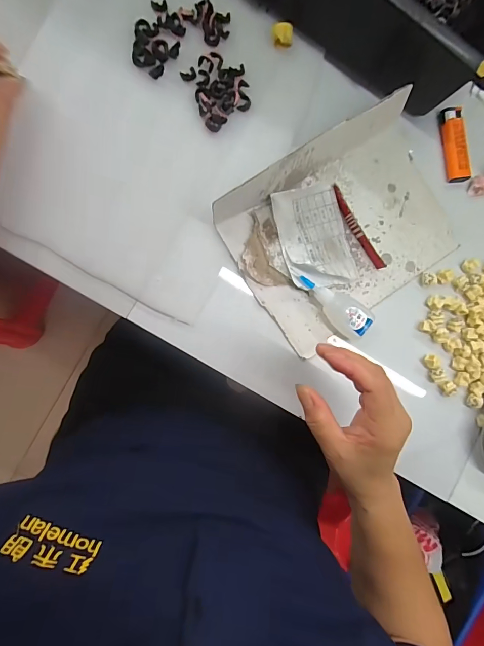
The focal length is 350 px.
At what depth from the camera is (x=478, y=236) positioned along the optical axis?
1.321 ft

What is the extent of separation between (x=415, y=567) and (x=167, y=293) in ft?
1.115

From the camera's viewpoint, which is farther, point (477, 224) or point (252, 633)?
point (477, 224)

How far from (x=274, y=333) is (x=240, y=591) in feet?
0.707

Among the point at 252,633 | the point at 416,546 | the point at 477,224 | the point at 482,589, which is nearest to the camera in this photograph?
the point at 252,633

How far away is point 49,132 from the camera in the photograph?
31.6 centimetres

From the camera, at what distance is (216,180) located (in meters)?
0.352

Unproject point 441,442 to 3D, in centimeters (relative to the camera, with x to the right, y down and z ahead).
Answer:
(22.7, 13.6, 39.4)

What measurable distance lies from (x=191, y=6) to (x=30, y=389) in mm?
675

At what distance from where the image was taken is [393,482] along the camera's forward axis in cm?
30.0

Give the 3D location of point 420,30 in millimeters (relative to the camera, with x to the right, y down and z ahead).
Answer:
(153, -250, 297)

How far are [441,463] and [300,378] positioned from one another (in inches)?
7.71

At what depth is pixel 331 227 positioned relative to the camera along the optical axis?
14.34 inches

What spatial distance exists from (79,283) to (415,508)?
68.8cm

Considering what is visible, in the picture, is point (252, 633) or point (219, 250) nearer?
point (252, 633)

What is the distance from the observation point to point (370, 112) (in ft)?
1.114

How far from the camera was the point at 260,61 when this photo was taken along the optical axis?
35.9 cm

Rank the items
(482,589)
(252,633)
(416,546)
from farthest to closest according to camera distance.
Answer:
(482,589)
(416,546)
(252,633)

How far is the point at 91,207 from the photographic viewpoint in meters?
0.331

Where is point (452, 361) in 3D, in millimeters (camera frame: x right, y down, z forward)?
(237, 43, 390)

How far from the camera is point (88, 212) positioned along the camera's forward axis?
33.0 centimetres

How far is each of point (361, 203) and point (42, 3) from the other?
371 mm

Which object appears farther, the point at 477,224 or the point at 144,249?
the point at 477,224
